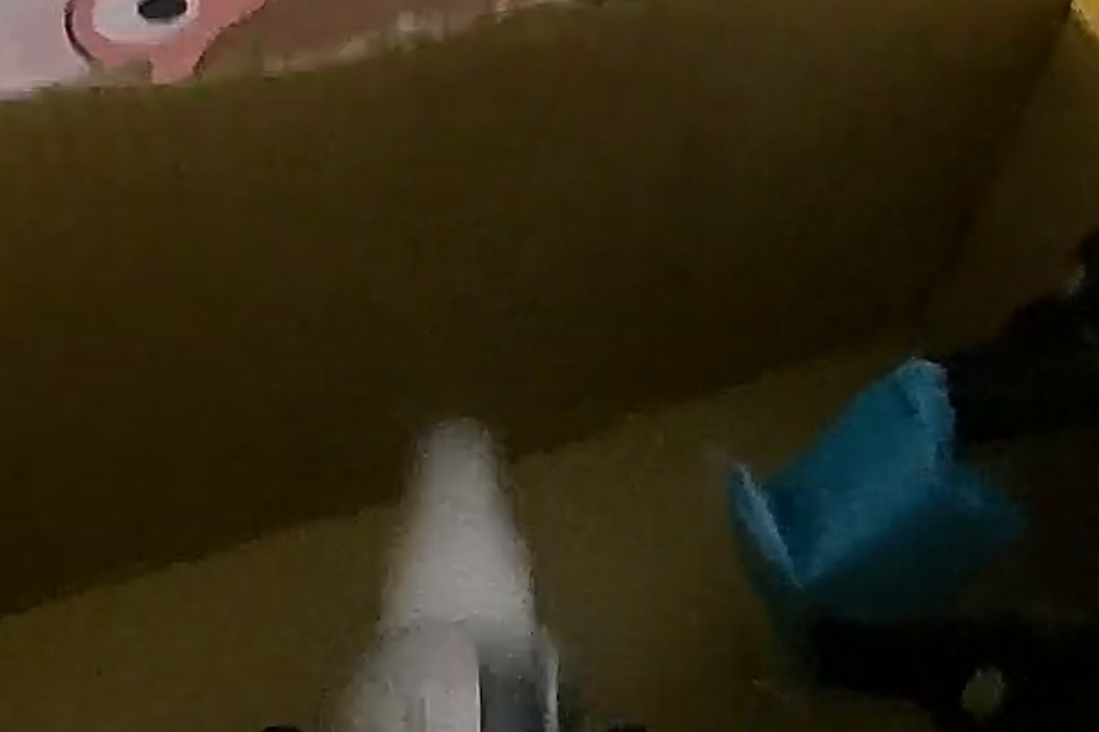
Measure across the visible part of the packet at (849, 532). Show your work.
Actual size: about 3.8 cm
Edge pixels: (755, 589), (971, 461)
Size in the image = sqrt((971 - 755)^2 + (589 - 461)^2) = 251 px
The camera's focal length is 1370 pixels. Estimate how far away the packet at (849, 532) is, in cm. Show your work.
Distance from the camera = focal length * actual size / size in the image = 1370 * 3.8 / 251 = 20.7 cm
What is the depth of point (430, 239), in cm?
20.0
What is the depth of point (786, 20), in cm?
19.2
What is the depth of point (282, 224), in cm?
18.4
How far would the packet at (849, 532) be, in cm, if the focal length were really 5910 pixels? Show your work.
Distance from the camera = focal length * actual size / size in the image = 5910 * 3.8 / 251 = 89.5 cm
